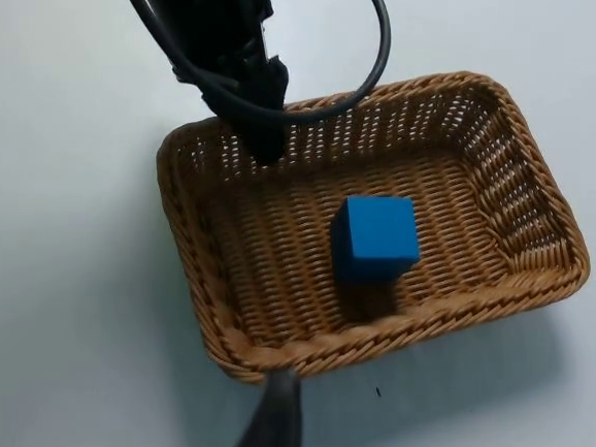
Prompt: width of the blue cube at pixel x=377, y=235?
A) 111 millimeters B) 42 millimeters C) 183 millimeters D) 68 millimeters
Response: D) 68 millimeters

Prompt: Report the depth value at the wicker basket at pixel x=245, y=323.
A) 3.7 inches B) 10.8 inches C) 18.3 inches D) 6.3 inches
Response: C) 18.3 inches

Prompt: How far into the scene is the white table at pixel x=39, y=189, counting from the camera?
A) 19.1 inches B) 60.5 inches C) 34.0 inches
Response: A) 19.1 inches

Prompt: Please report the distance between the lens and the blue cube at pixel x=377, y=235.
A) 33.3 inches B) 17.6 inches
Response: B) 17.6 inches

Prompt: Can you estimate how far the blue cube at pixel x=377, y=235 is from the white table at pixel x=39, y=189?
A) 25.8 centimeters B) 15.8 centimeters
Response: A) 25.8 centimeters

